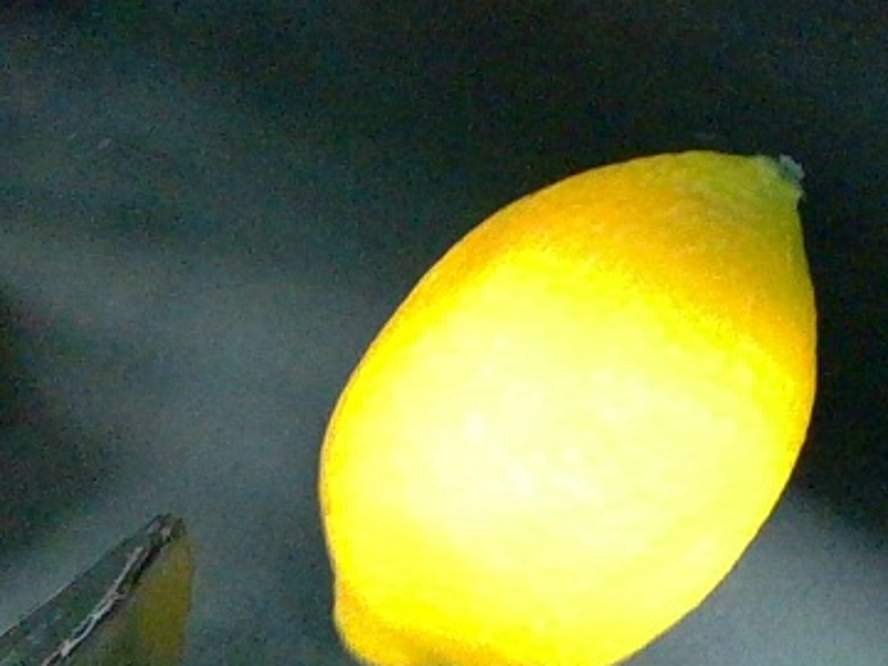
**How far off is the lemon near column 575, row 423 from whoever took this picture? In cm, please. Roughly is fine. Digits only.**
12

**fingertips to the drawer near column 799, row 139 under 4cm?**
Not in frame

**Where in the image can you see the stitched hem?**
Not in frame

